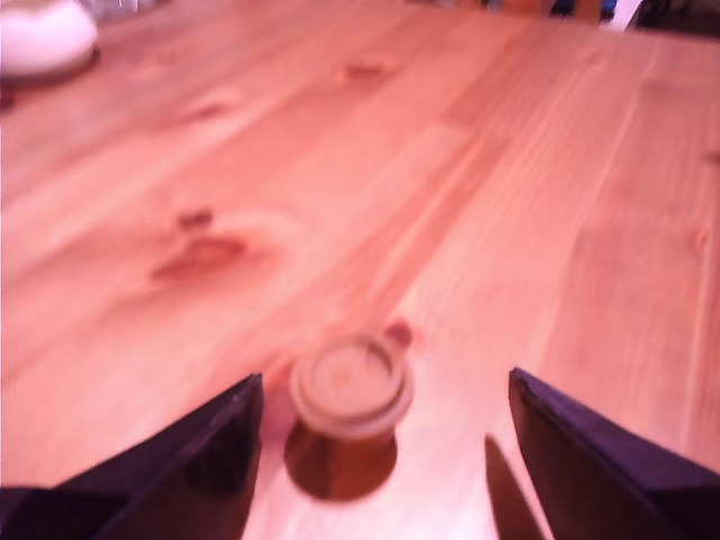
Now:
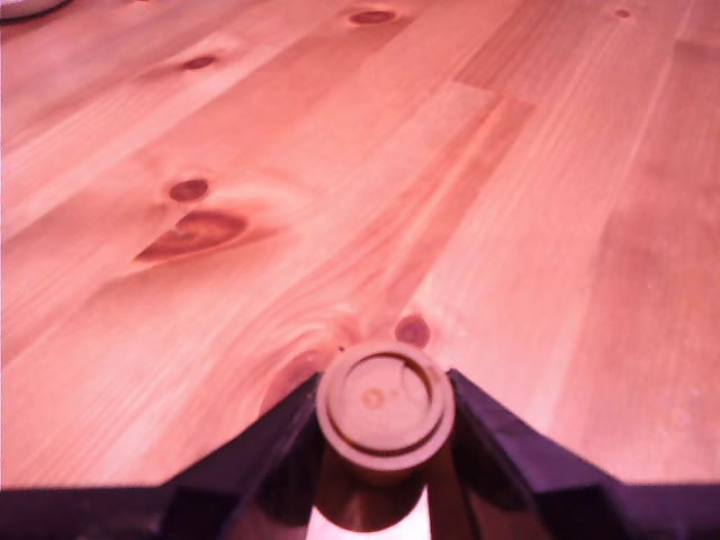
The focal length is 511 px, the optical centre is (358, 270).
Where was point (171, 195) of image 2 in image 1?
[179, 225]
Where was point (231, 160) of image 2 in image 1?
[233, 194]
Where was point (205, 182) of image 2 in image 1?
[209, 214]
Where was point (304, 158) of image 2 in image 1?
[300, 190]
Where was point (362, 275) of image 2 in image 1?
[352, 287]
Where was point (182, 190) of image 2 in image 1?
[189, 221]
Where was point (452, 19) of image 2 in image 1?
[436, 70]
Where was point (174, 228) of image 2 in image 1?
[182, 253]
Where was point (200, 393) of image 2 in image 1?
[202, 392]
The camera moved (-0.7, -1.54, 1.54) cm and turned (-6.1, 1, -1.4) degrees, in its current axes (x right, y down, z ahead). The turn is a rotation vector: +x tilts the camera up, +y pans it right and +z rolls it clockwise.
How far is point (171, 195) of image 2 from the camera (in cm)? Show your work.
Match in image 1: (179, 225)
Lens distortion: small
Corrected for the turn = (179, 225) rotated by (6.1, -1, 1.4) degrees = (168, 164)
Parallax in y = 164 - 195 = -31 px
Pixels from centre = 164 - 270 = -106 px
Depth = (focal length * move down - pixels from centre * move ahead) / parallax = (511 * (-1.54) - (-106) * 1.54) / (-31) = (-786.94 - (-163.24)) / (-31) = -623.7 / (-31) = 20.1 cm
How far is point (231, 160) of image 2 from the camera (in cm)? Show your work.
Match in image 1: (233, 194)
Lens distortion: small
Corrected for the turn = (233, 194) rotated by (6.1, -1, 1.4) degrees = (223, 134)
Parallax in y = 134 - 160 = -26 px
Pixels from centre = 134 - 270 = -136 px
Depth = (focal length * move down - pixels from centre * move ahead) / parallax = (511 * (-1.54) - (-136) * 1.54) / (-26) = (-786.94 - (-209.44)) / (-26) = -577.5 / (-26) = 22.2 cm
